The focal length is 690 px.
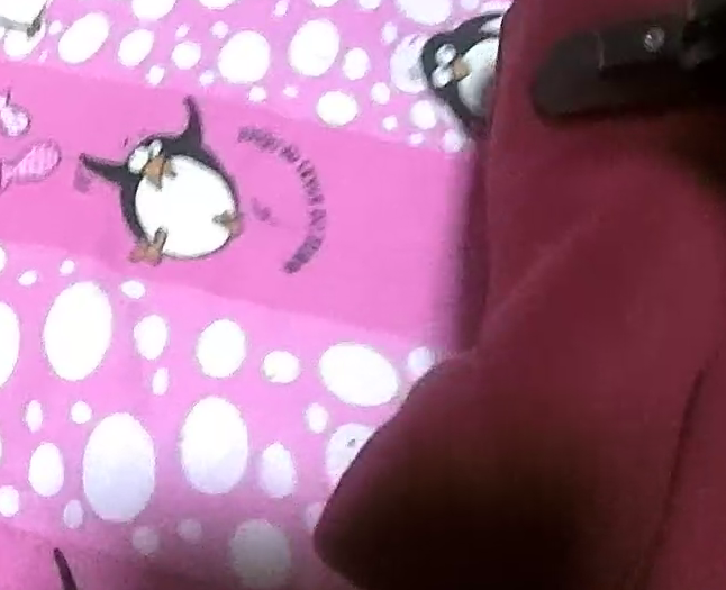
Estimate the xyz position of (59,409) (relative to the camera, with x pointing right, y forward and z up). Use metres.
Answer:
(-0.074, 0.152, -0.025)

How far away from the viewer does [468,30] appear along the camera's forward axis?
0.226m

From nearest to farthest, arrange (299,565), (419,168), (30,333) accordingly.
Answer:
(299,565), (30,333), (419,168)

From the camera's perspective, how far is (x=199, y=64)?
218 millimetres

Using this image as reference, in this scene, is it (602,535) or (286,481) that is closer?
(602,535)

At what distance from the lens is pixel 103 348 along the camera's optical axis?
16.2 centimetres

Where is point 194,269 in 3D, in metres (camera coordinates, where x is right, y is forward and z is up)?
(-0.045, 0.180, 0.007)

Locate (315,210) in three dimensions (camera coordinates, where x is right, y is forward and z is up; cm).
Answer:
(-1.4, 19.7, 2.4)

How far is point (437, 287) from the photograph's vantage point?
0.613ft

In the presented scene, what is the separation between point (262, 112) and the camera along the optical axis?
0.701 ft

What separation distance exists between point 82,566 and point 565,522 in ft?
0.350

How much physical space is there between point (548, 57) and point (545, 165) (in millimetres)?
27

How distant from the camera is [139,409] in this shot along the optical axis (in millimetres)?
156

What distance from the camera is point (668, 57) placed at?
115 millimetres

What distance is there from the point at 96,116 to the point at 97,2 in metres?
0.056

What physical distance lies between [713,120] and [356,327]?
99 mm

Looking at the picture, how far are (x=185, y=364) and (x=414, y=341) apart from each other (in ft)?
0.190

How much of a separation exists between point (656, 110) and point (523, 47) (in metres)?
0.050

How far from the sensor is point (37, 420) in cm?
15.0

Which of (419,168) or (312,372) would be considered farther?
(419,168)

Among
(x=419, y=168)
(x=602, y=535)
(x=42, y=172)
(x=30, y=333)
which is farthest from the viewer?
(x=419, y=168)

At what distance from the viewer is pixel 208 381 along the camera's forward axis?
0.162 metres

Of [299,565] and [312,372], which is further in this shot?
[312,372]
